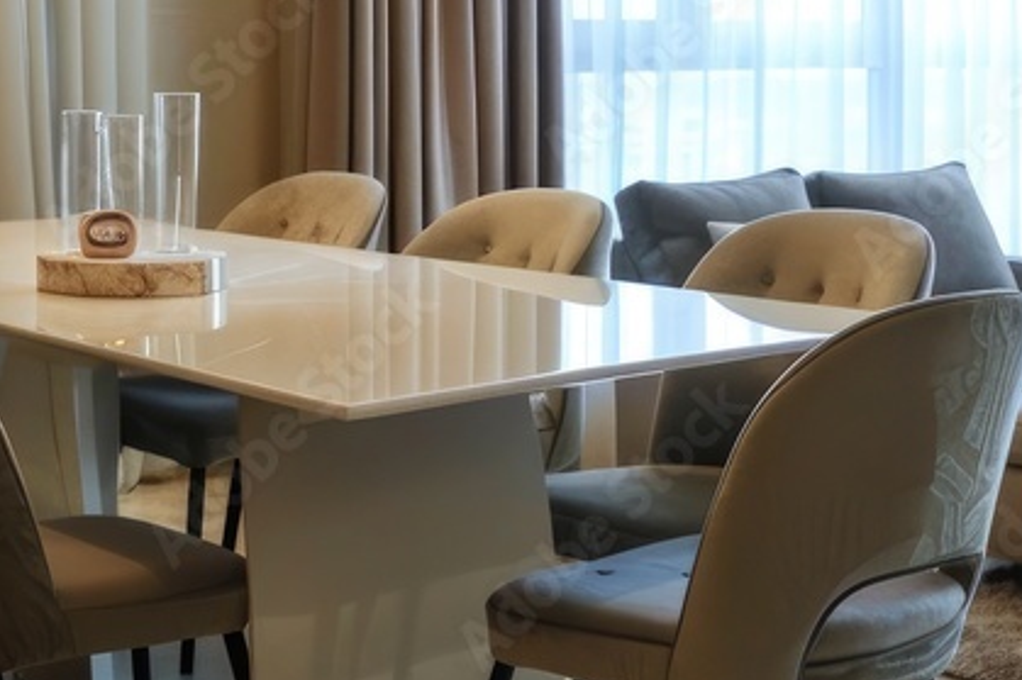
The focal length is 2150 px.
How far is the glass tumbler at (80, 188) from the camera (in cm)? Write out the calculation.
Edge pixels: (77, 109), (77, 247)
Physical size: about 21.3 cm
Size in pixels = 247 - 109 = 138 px
Depth = focal length * physical size / size in pixels = 2150 * 21.3 / 138 = 331.8 cm
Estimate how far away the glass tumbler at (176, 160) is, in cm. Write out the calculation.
Edge pixels: (176, 92), (176, 248)
Physical size: about 23.9 cm
Size in pixels = 248 - 92 = 156 px
Depth = focal length * physical size / size in pixels = 2150 * 23.9 / 156 = 329.4 cm
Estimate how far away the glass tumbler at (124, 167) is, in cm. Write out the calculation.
Edge pixels: (131, 113), (135, 221)
Physical size: about 16.4 cm
Size in pixels = sqrt((135 - 131)^2 + (221 - 113)^2) = 108 px
Depth = focal length * physical size / size in pixels = 2150 * 16.4 / 108 = 326.5 cm
